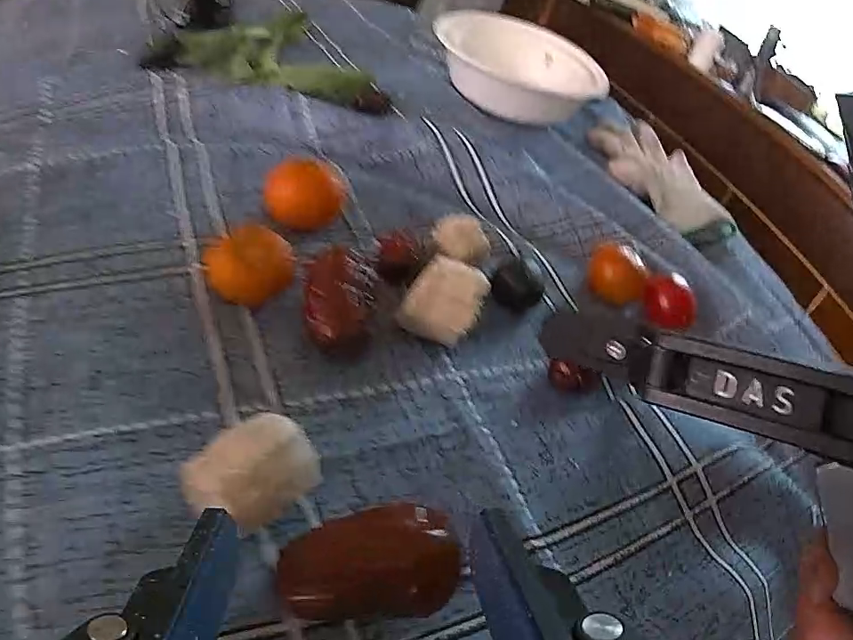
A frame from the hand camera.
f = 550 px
> If pixel rows were numbered from the bottom of the photo upward, which of the pale cube at x=253, y=473 or the dark red date would sit on a lower-numbered row?
the dark red date
> If we cropped this photo down to only its right half, would the pale cube at x=253, y=473 still be in it?
no
> If a horizontal line swept up the image from its bottom edge, which would it touch first, the pale cube at x=253, y=473 or the dark red date?
the dark red date
> If you kept only the pixel columns with index below width / 2, would the pale cube at x=253, y=473 still be visible?
yes
